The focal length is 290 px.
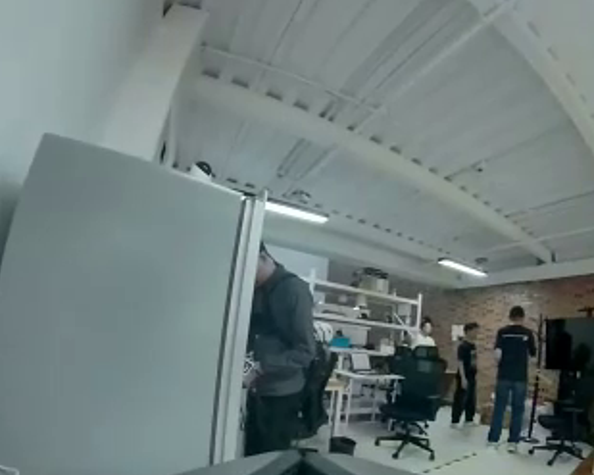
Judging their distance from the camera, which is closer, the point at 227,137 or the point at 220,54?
the point at 220,54

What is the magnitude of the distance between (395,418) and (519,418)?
5.177ft

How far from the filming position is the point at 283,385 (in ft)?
4.192

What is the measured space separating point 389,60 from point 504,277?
4.078m

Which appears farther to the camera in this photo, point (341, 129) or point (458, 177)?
point (458, 177)

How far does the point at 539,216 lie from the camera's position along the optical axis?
3.121m

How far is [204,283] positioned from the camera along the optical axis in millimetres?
655

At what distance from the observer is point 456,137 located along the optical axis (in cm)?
236.8

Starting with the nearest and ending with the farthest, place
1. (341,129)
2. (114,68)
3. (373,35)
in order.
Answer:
(114,68) < (373,35) < (341,129)

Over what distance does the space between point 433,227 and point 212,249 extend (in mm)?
3992

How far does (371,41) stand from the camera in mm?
1732

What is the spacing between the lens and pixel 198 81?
2130mm

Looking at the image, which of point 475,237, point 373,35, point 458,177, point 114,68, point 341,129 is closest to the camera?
point 114,68

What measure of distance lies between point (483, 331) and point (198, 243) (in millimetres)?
4984

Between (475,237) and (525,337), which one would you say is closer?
(525,337)

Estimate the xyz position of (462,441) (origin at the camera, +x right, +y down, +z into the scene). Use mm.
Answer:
(2057, 2402, 2693)

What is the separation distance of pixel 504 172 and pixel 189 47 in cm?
286.9

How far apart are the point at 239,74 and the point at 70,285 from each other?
2.108 meters

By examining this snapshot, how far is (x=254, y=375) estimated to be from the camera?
1.286m

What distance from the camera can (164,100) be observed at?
1.360m

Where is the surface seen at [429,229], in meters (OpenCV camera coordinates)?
(1.941, -0.163, 4.122)

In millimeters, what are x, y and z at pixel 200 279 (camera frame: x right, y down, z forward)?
(-222, 93, 653)

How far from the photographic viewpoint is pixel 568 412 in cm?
225.1
